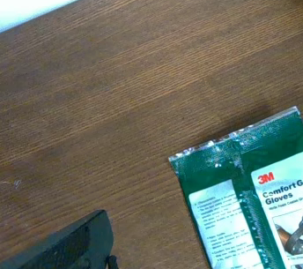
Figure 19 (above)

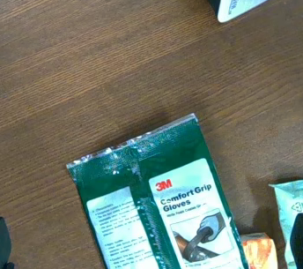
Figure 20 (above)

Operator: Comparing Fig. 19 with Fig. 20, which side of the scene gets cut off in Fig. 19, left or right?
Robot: right
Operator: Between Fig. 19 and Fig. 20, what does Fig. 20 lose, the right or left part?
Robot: left
